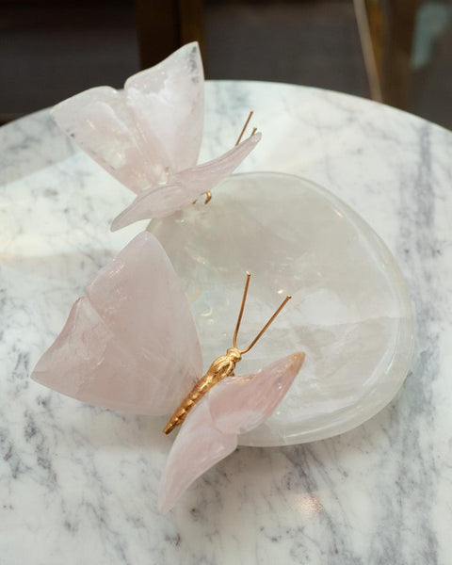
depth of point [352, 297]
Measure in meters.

0.626 m

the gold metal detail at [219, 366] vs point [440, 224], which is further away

point [440, 224]

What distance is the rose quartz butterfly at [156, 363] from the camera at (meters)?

0.569 m

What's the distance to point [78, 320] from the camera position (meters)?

0.561 m

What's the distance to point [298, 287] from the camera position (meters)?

0.638 m

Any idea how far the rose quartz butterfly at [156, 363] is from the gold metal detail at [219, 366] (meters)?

0.030 m

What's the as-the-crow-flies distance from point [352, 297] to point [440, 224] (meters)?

0.089 m

